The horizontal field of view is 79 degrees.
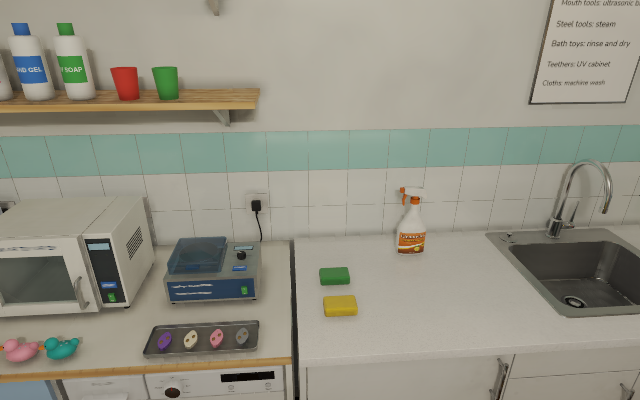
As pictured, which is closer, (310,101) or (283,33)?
(283,33)

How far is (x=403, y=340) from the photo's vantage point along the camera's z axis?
106.0 cm

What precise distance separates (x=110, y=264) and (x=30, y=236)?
0.215m

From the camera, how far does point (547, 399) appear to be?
3.971 ft

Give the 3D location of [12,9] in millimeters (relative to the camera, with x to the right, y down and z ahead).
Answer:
(-920, -570, 1154)

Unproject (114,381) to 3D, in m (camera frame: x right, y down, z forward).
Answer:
(-0.561, 0.496, 1.054)

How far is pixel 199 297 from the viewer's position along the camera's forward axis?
1.197m

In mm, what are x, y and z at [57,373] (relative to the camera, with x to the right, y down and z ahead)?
(-666, 440, 979)

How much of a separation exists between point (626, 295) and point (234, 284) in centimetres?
147.9

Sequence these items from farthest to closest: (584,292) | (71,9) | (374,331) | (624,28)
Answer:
1. (584,292)
2. (624,28)
3. (71,9)
4. (374,331)

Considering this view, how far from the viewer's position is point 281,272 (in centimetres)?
136.3

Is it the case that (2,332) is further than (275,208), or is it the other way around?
(275,208)

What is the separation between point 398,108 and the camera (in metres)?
1.374

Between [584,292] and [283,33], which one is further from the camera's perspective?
[584,292]

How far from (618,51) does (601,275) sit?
871 mm

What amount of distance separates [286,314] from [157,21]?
98.8 centimetres

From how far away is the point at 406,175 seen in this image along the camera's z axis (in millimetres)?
1485

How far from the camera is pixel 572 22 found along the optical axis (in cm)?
129.2

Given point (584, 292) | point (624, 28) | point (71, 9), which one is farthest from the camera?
point (584, 292)

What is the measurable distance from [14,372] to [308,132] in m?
1.077

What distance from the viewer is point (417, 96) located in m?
1.362

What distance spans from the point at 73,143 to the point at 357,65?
3.321 feet

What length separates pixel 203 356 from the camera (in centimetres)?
102.1
